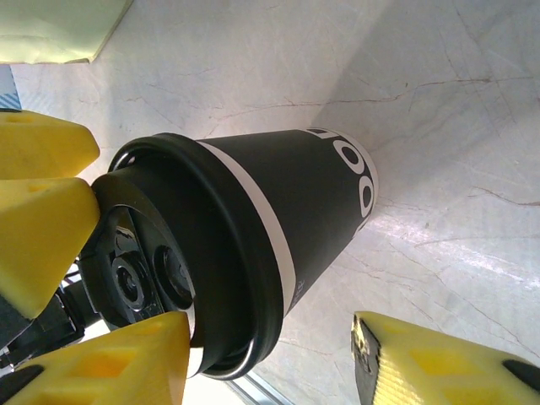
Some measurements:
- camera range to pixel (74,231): 4.0 in
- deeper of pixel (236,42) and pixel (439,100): Pixel (236,42)
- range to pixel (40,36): 10.1 in
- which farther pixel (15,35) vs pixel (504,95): Pixel (15,35)
